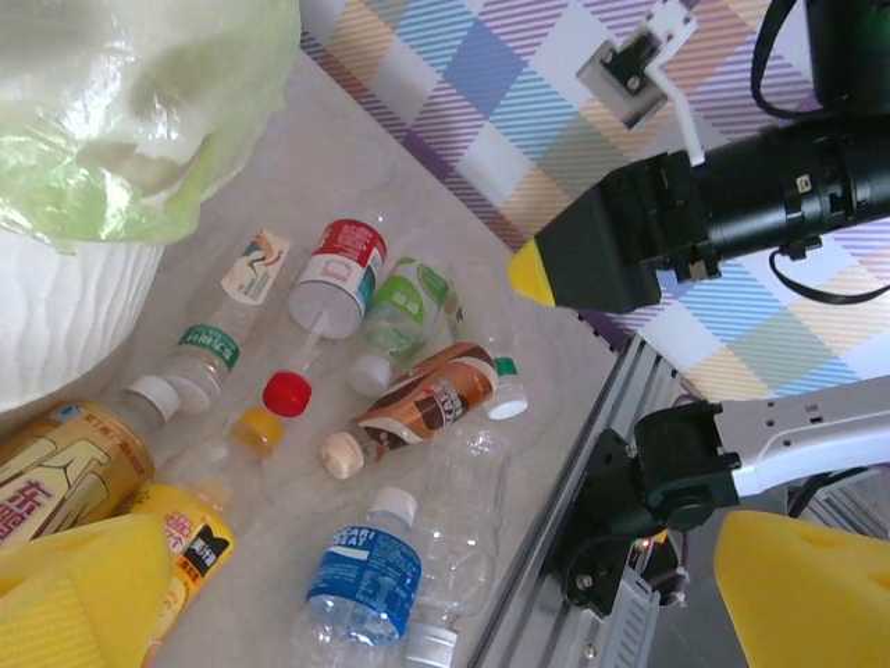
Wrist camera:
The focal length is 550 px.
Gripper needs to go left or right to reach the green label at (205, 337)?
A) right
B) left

B

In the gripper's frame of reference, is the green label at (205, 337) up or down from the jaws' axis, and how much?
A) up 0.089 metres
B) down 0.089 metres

B

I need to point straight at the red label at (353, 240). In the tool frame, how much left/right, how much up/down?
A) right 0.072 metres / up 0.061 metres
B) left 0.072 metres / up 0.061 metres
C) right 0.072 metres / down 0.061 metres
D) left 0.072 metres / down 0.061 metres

D

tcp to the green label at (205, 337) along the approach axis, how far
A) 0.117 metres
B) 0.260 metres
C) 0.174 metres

B

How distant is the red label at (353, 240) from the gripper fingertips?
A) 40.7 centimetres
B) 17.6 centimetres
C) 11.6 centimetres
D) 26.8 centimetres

A

